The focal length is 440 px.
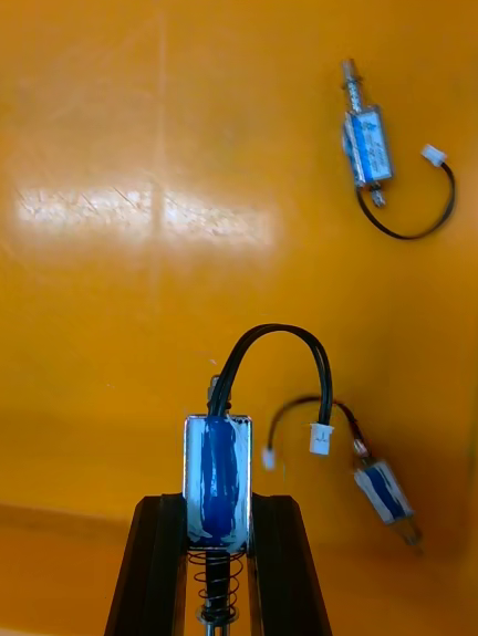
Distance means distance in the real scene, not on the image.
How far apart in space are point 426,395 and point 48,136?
0.704 feet

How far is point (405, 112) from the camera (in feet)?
0.611

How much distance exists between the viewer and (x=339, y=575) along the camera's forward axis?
0.664 feet

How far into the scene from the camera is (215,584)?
0.096 m

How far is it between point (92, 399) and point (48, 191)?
0.105 m

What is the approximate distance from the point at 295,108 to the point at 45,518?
0.778 ft

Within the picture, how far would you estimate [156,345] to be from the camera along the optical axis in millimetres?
210

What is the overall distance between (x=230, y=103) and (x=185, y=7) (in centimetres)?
4.7

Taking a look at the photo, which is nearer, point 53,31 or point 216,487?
point 216,487

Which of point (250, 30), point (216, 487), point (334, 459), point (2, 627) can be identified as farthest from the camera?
point (334, 459)

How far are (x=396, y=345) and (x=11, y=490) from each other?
0.210m

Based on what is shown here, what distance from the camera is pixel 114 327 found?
0.210 m

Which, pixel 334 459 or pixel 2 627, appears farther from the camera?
pixel 334 459

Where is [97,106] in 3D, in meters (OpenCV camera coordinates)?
(-0.066, -0.099, 0.196)

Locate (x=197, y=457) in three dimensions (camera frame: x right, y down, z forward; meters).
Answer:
(-0.009, 0.031, 0.099)

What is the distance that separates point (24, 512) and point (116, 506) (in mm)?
51

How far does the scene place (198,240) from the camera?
201mm

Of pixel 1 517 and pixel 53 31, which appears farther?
pixel 1 517

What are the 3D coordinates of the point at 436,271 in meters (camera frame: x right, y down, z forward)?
(0.087, -0.021, 0.195)

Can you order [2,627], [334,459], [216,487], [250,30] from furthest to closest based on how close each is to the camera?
[334,459] > [250,30] > [2,627] > [216,487]

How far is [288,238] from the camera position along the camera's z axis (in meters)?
0.198

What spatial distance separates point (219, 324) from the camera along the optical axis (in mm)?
206

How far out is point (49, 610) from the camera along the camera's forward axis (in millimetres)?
174
